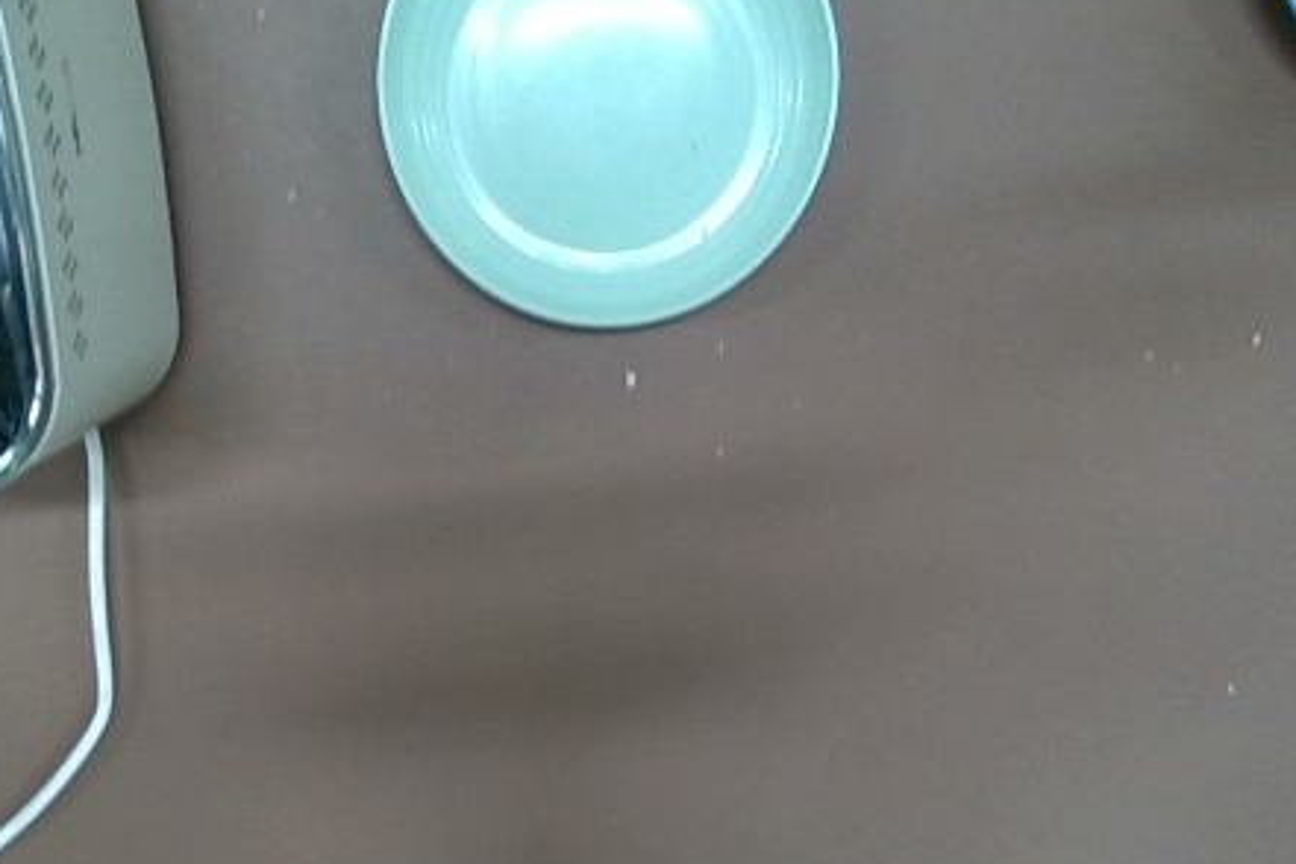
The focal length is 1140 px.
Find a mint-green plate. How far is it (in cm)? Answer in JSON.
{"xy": [609, 66], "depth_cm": 50.0}
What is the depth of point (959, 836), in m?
0.648
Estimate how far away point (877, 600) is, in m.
0.598
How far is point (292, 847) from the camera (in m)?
0.627
